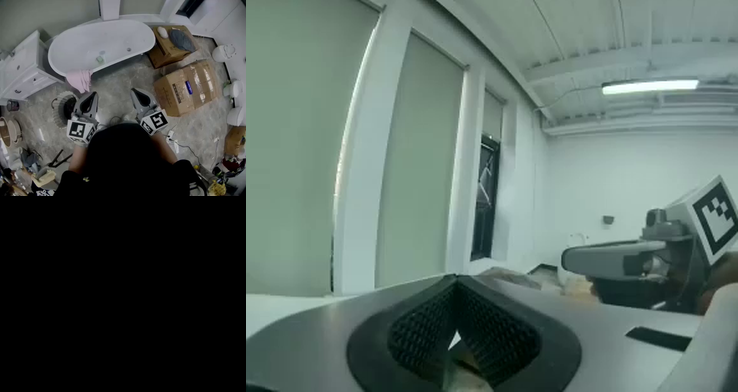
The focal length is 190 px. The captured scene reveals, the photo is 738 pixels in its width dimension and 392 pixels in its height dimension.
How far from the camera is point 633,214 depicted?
312.4 cm

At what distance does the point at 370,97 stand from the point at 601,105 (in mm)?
3714

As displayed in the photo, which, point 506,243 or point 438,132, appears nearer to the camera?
point 438,132

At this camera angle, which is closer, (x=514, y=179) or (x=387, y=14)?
(x=387, y=14)

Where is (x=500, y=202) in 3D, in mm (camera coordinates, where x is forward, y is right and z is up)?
(2619, 122, -86)

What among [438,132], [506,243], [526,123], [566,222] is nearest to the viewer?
[438,132]

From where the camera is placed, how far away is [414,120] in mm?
1411

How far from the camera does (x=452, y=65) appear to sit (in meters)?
1.766

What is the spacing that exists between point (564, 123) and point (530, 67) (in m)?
1.670

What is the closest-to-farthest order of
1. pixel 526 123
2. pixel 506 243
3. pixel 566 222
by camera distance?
pixel 506 243, pixel 526 123, pixel 566 222

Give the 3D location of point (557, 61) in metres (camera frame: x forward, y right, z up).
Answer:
(2.238, 0.946, 1.767)

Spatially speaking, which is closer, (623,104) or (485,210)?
(485,210)

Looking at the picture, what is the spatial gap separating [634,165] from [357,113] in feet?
13.300

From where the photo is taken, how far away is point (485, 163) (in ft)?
8.203

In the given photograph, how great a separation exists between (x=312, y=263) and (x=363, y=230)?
401 millimetres

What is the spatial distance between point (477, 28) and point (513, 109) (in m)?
1.295

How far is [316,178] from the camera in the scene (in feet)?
2.747

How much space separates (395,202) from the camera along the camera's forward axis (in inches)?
51.16

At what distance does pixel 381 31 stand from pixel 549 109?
3.072 metres

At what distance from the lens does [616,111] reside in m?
3.194

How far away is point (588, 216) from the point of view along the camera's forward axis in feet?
11.287

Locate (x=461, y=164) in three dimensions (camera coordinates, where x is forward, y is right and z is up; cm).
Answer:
(184.1, -29.3, 31.1)

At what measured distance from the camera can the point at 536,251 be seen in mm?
3450
